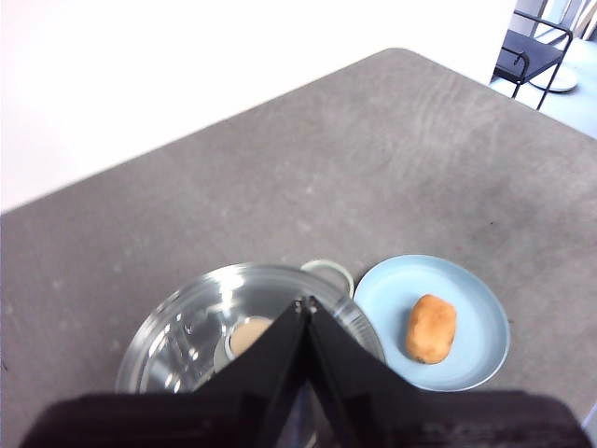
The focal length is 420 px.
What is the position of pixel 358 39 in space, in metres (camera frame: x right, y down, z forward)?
(0.131, -0.458, 1.052)

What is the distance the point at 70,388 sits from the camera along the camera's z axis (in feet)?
1.68

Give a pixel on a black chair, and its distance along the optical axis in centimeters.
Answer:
[533,52], 193.1 centimeters

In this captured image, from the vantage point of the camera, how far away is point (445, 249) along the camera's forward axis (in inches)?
26.17

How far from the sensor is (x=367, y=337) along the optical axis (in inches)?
16.39

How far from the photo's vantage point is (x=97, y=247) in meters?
0.66

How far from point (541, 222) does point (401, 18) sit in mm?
685

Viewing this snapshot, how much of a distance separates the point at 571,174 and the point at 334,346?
85.2 centimetres

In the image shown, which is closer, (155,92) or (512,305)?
(512,305)

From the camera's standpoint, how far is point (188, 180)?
0.76m

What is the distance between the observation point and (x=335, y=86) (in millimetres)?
999

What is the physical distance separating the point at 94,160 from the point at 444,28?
1.05 meters

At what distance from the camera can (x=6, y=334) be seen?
21.93 inches

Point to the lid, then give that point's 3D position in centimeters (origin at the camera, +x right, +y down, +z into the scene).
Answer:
[201,322], at (-10.7, 10.2, 44.0)

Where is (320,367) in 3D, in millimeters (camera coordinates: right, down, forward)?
(3, 32, 95)

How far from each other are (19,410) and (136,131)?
0.49 m

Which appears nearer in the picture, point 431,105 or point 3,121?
point 3,121

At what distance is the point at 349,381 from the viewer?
82 millimetres

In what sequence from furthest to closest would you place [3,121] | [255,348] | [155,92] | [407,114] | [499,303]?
[407,114] → [155,92] → [3,121] → [499,303] → [255,348]
